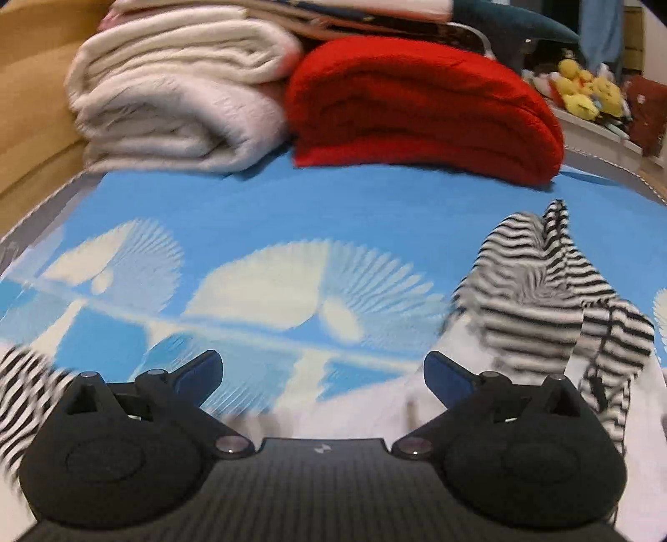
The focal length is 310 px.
<question>How far away does point (x=216, y=372) sit from the point where this was shot (centimeters)? Answer in JSON.</question>
<answer>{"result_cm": 12.6}</answer>
<question>What distance separates point (x=210, y=253) from the camera (centimeters)? Answer in JSON.</question>
<answer>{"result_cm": 35.3}</answer>
<question>Find the distance between the folded red blanket at (x=421, y=104) and the folded cream blanket at (x=180, y=96). In centimeters, please. Answer in JSON.</question>
<answer>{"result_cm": 43.8}</answer>
<question>what is distance of the folded red blanket at (x=421, y=104) to the camera
In centimeters, please. Answer in JSON.</question>
<answer>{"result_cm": 44.5}</answer>
<question>Camera-to-folded cream blanket at (x=180, y=96) range (centimeters)? Answer in JSON.</question>
<answer>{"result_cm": 46.2}</answer>
<question>Guess how far point (x=372, y=361) is from the lens. In centimeters, please. Answer in JSON.</question>
<answer>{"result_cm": 23.5}</answer>
<question>Need depth of point (x=293, y=418) from the camera. In centimeters, please. Answer in JSON.</question>
<answer>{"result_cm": 19.9}</answer>
